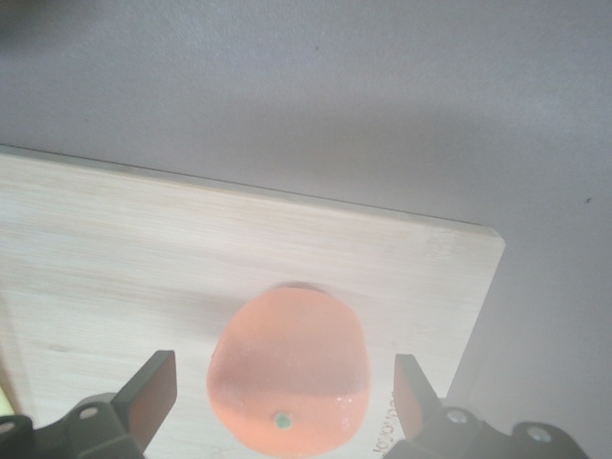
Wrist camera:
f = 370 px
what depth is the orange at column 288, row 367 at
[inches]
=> 5.7
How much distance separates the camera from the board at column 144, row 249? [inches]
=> 7.2
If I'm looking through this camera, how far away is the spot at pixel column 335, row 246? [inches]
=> 7.1
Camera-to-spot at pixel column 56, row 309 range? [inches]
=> 7.8
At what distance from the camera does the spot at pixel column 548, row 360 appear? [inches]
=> 8.6
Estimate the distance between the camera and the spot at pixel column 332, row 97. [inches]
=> 6.6
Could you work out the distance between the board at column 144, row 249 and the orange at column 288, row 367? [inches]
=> 3.7
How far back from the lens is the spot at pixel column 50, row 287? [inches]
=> 7.6
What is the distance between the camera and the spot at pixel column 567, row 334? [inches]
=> 8.3
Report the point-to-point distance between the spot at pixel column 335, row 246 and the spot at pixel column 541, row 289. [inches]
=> 4.7
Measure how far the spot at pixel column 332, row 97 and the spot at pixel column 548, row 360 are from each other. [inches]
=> 7.8
